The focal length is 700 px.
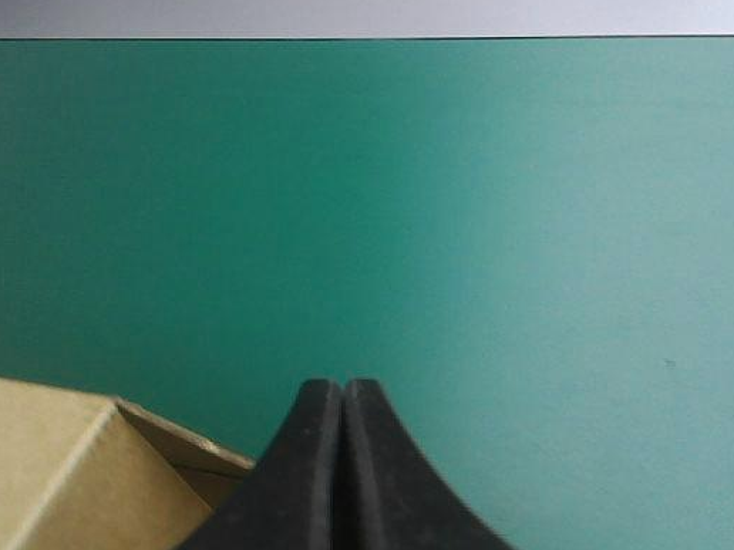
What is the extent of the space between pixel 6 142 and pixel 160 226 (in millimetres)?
203

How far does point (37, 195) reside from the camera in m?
0.556

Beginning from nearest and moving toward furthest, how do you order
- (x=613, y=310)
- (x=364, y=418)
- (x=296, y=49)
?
(x=364, y=418), (x=613, y=310), (x=296, y=49)

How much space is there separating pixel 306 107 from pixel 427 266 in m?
0.165

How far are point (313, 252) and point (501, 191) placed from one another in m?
0.124

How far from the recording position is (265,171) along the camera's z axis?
1.621 ft

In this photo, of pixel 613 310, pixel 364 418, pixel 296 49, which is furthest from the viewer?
pixel 296 49

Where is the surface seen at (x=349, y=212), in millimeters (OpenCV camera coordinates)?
(-12, -41, 458)

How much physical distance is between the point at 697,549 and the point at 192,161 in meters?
0.395

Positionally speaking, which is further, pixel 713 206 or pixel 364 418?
pixel 713 206

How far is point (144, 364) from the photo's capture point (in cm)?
46.0

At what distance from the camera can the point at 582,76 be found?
1.466 feet

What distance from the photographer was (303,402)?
108 mm

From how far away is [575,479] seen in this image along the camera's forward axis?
353 millimetres

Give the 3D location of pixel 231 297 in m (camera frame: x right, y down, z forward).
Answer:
(-0.089, 0.015, 0.460)

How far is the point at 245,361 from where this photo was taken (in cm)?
43.7

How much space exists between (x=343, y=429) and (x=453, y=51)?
0.429 metres

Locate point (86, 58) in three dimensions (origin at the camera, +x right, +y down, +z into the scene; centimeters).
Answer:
(-25.0, -19.3, 61.1)

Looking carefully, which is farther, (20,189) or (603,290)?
(20,189)

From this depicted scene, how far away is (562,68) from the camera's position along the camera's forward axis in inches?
17.87

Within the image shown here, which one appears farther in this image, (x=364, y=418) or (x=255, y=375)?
(x=255, y=375)

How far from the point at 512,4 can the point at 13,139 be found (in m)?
0.426

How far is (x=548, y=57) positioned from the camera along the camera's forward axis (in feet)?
1.513
